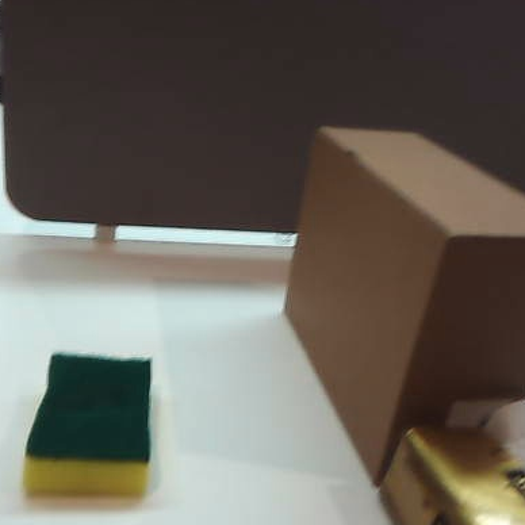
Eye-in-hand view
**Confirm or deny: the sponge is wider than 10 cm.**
nope

